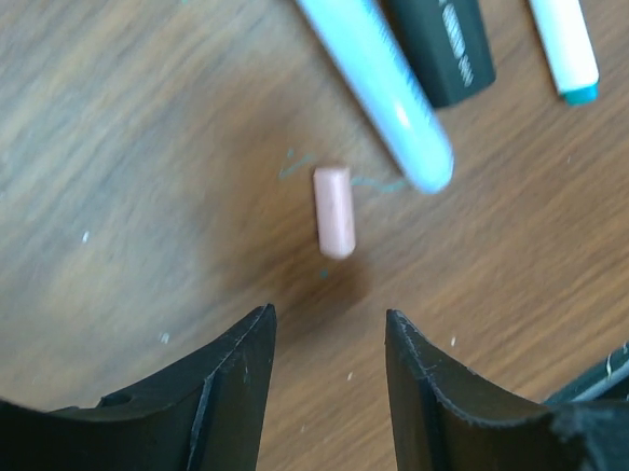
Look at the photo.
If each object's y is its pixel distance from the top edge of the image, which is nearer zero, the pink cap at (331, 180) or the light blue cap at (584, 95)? The light blue cap
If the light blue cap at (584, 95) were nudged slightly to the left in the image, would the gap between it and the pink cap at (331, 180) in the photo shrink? Yes
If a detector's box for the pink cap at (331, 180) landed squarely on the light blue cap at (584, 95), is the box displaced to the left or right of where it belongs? Right
